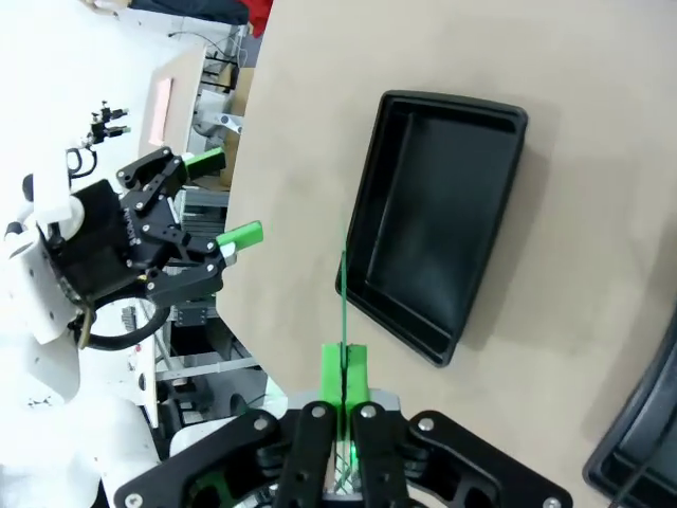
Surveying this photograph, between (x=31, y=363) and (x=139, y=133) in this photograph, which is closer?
(x=31, y=363)

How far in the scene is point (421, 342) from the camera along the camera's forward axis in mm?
281

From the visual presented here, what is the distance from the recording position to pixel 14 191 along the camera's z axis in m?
1.97

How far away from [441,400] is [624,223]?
202 mm

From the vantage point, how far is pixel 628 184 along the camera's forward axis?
0.611 ft

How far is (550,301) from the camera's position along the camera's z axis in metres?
0.23

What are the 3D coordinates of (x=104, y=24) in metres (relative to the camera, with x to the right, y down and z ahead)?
(-1.786, -1.832, 2.075)

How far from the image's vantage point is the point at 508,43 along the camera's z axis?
0.797 feet

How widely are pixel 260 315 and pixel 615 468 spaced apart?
1.529 ft

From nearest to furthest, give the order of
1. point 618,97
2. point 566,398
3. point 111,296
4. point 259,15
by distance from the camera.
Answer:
point 618,97, point 566,398, point 111,296, point 259,15

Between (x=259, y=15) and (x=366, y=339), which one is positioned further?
(x=259, y=15)

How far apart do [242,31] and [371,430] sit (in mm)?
3368

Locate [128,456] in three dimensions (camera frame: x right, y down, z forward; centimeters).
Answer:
(-33.2, 30.3, 48.2)

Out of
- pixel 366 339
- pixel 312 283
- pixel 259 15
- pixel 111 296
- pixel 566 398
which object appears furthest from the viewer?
pixel 259 15

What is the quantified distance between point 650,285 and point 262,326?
0.47 m

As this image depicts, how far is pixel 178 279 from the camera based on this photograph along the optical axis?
0.27 meters

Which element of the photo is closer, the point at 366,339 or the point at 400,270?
the point at 400,270

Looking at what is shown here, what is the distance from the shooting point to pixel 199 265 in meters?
0.28

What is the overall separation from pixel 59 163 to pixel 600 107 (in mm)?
354

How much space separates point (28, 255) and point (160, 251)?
0.11 meters

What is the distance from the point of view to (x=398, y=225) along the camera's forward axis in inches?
13.24

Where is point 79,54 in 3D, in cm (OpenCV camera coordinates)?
(-192.6, -156.9, 203.8)

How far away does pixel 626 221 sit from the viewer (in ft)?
0.62
